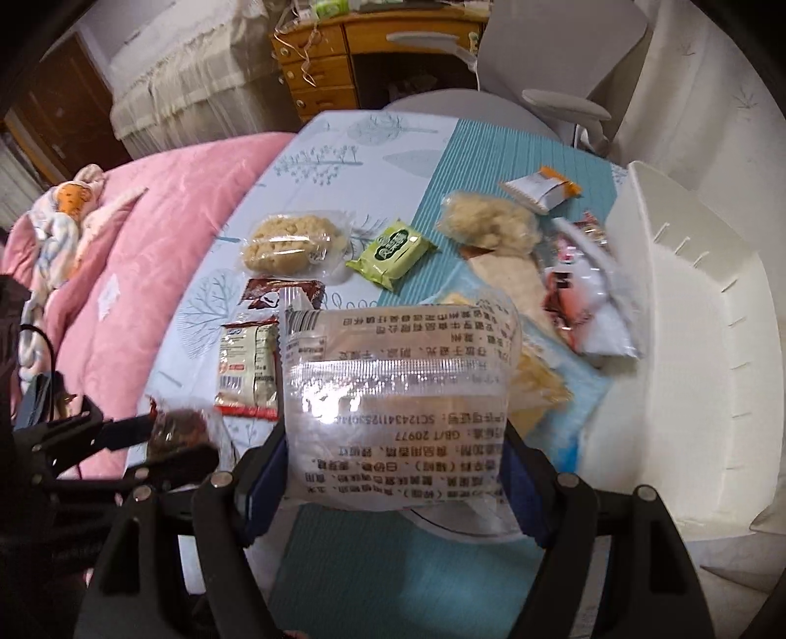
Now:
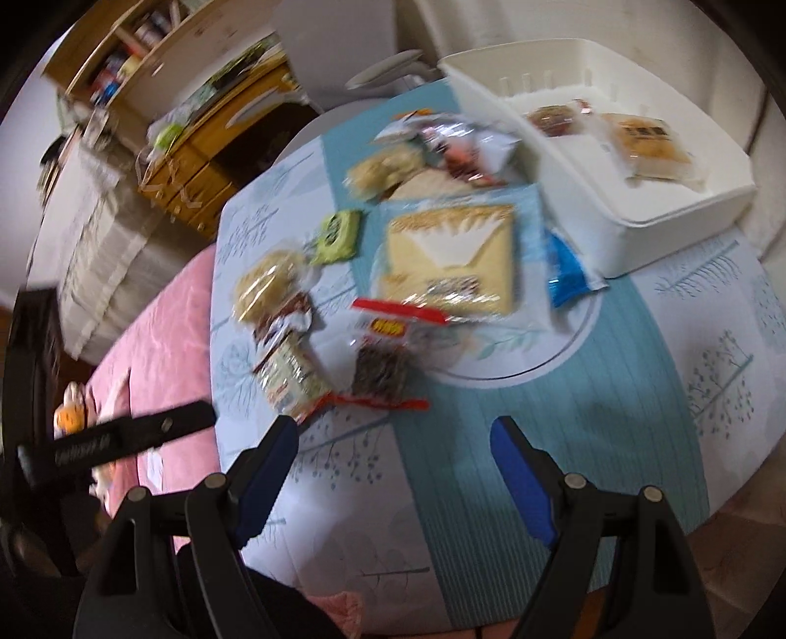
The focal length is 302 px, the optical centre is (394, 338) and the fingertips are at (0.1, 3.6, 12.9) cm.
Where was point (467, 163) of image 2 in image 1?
[571, 318]
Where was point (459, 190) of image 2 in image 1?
[539, 316]
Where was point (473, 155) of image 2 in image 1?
[584, 318]
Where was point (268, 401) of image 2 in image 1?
[218, 367]
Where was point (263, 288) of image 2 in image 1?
[282, 251]
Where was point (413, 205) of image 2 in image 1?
[484, 292]
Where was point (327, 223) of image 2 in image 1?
[393, 231]
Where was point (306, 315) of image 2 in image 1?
[301, 315]
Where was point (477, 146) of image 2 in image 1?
[594, 314]
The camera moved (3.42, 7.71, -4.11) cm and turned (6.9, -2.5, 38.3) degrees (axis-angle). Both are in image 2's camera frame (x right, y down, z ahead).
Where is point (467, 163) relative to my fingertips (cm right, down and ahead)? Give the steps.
In image 1: (571, 318)
Lens distortion: too large to triangulate
Estimated depth ≈ 20.9 cm
Right of the camera ≈ 5.9 cm
Down from the camera ≈ -14.0 cm
From the fingertips = (right, down, depth) − fingertips = (5.9, -14.0, 20.9) − (0.1, 3.6, 12.9) = (5.8, -17.6, 8.0) cm
Between the fingers? no
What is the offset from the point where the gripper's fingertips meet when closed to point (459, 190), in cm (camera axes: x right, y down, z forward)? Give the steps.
In image 1: (539, 316)
Lens distortion: too large to triangulate
Estimated depth ≈ 26.2 cm
Right of the camera ≈ 6.3 cm
Down from the camera ≈ -14.2 cm
From the fingertips = (right, down, depth) − fingertips = (6.3, -14.2, 26.2) − (0.1, 3.6, 12.9) = (6.2, -17.8, 13.3) cm
Between the fingers? no
